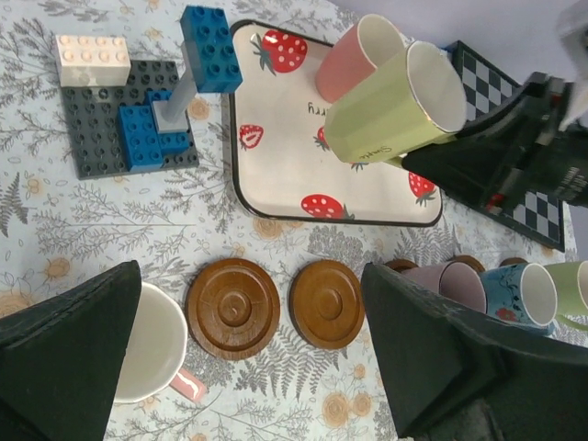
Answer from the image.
the strawberry tray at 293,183 side-to-side offset from the fingertips: right by 4.9cm
claw tip to the pale pink cup at 361,43 distance: 40.8cm
the strawberry tray depth along approach from fingertips: 28.6cm
